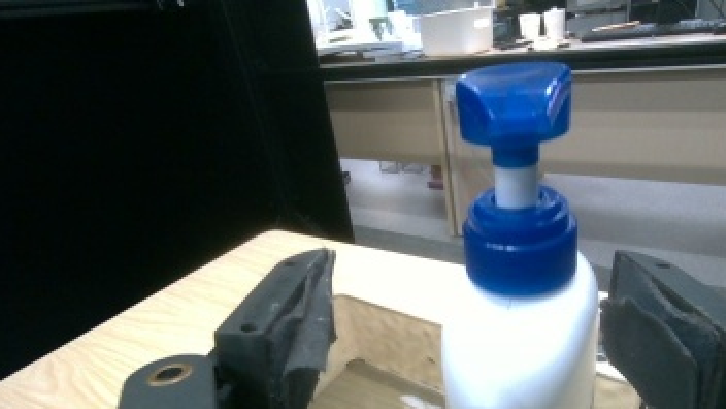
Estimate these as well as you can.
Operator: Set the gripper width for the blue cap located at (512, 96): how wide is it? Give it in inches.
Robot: 1.1 inches
